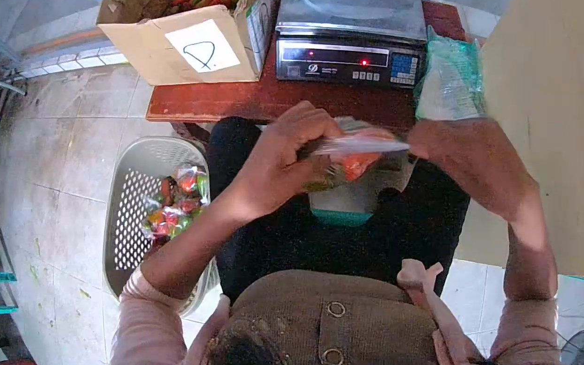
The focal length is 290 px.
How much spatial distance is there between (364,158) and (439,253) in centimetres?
34.2

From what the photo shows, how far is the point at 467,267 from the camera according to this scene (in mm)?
931

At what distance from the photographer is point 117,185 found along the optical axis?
678 millimetres

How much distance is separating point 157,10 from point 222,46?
38.0cm

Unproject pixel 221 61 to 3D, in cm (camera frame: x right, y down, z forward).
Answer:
(-15.1, -25.2, 55.6)

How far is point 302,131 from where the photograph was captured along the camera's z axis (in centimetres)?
25.7

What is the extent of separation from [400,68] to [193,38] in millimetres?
448

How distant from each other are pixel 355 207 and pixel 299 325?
30.9 centimetres

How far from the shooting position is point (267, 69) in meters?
0.660

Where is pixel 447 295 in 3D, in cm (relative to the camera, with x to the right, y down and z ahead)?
(57.9, 44.2, 91.5)

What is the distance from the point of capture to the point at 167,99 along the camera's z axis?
0.686 meters

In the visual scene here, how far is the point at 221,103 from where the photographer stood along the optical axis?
663 mm

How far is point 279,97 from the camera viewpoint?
2.098 ft

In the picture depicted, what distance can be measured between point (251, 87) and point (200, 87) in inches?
5.62

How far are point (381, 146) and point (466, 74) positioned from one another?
536 millimetres

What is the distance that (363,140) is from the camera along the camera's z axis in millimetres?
255

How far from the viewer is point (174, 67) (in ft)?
2.013

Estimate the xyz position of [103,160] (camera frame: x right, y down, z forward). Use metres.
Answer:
(-0.895, -0.083, 1.146)
